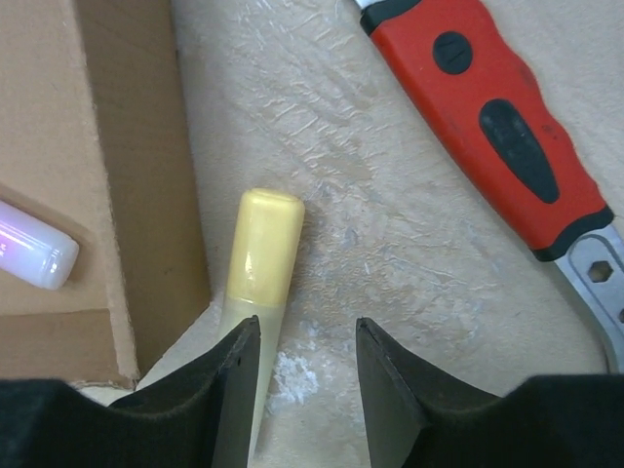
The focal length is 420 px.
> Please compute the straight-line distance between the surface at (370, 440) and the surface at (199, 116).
about 127 millimetres
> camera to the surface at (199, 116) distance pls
about 162 millimetres
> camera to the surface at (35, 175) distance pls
about 168 millimetres
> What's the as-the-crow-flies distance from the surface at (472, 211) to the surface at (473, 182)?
about 13 millimetres
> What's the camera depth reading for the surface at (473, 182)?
about 153 millimetres
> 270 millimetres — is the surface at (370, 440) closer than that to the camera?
yes
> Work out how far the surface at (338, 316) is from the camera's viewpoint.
about 173 millimetres
